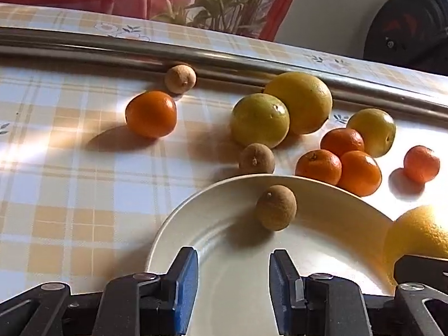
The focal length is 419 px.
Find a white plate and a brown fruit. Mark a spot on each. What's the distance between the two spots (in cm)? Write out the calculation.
White plate: at (217, 227), depth ≈ 24.5 cm
Brown fruit: at (277, 208), depth ≈ 25.3 cm
Offset in the image plane ≈ 3.8 cm
Depth offset = 25.3 - 24.5 = 0.8 cm
Distance = sqrt(offset in the image plane^2 + depth offset^2) = sqrt(3.8^2 + 0.8^2) = 3.9 cm
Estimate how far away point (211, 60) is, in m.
0.387
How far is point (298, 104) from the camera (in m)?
0.345
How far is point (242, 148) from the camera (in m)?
0.337
